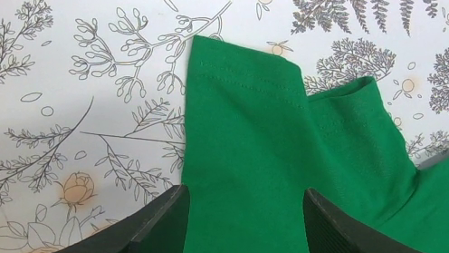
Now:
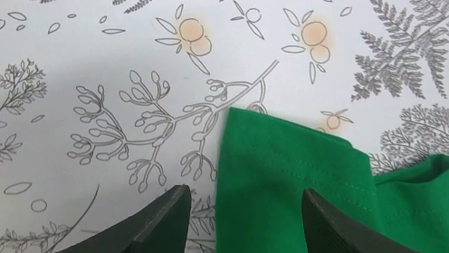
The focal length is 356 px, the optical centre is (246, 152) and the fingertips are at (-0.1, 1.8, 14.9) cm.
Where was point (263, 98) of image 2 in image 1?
[221, 30]
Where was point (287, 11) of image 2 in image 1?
out of view
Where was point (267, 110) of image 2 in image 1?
[224, 40]
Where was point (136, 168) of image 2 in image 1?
[122, 83]
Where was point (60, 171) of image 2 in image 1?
[63, 85]
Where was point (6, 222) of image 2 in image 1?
[22, 123]
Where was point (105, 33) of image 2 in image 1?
out of view
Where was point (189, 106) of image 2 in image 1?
[163, 36]
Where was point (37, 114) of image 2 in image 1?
[46, 40]
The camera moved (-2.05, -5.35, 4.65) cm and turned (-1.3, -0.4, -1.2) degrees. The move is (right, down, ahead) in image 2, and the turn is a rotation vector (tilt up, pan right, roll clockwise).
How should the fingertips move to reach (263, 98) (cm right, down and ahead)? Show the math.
Match in image 1: (221, 30)
Lens distortion: small
With the camera's turn undone = (221, 30) rotated by (1.3, 0.4, 1.2) degrees = (226, 20)
Disparity in y = 20 − 98 = -78 px
Pixels from centre = 20 − 152 = -132 px
Depth = (focal length × move down − pixels from centre × move ahead) / disparity = (356 × (-5.35) − (-132) × 4.65) / (-78) = (-1904.6 − (-613.8)) / (-78) = -1290.8 / (-78) = 16.5 cm
Right of the camera = (x − centre x) × depth / focal length = (263 − 246) × 16.5 / 356 = 0.8 cm
Down from the camera = (y − centre y) × depth / focal length = (98 − 152) × 16.5 / 356 = -2.5 cm
From the fingertips = (right, down, depth) − fingertips = (0.8, -2.5, 16.5) − (-0.1, 1.8, 14.9) = (0.9, -4.3, 1.6) cm
Between the fingers? no
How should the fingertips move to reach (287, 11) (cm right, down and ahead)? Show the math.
Match in image 1: out of view, so can't triangulate
Depth by eye ≈ 16.5 cm
Right of the camera = (x − centre x) × depth / focal length = (287 − 246) × 16.5 / 356 = 1.9 cm
Down from the camera = (y − centre y) × depth / focal length = (11 − 152) × 16.5 / 356 = -6.5 cm
From the fingertips = (right, down, depth) − fingertips = (1.9, -6.5, 16.5) − (-0.1, 1.8, 14.9) = (2.0, -8.3, 1.6) cm
Between the fingers? no
